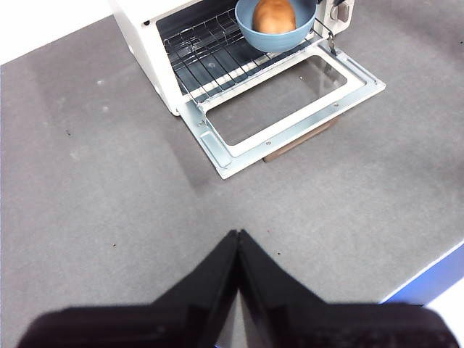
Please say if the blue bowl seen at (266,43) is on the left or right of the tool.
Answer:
right
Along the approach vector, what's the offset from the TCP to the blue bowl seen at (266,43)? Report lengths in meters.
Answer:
0.419
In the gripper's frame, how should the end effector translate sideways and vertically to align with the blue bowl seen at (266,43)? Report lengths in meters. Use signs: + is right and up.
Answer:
[0.042, 0.082]
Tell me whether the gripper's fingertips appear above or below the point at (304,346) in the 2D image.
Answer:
above
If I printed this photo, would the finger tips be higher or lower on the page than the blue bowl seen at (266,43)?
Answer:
lower
